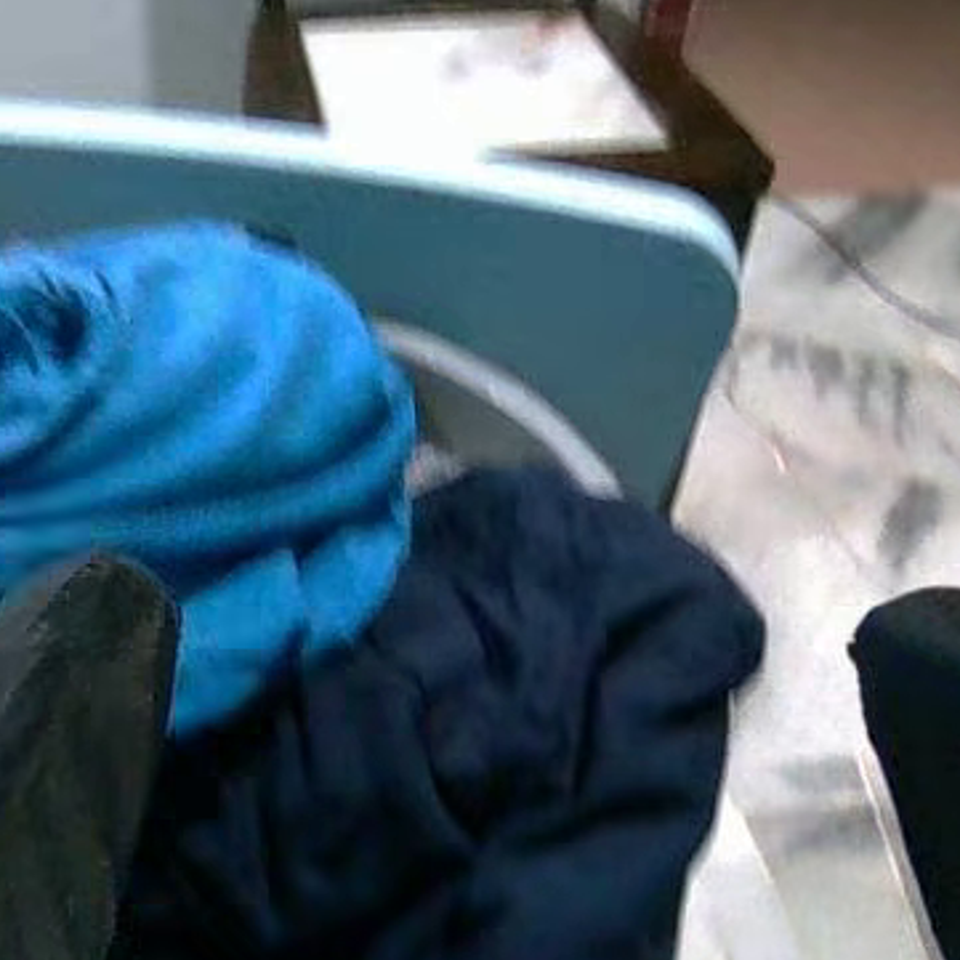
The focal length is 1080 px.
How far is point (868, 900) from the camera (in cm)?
92.3
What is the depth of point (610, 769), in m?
0.294
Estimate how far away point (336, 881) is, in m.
0.300
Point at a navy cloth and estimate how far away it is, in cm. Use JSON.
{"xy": [458, 820], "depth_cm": 30.5}
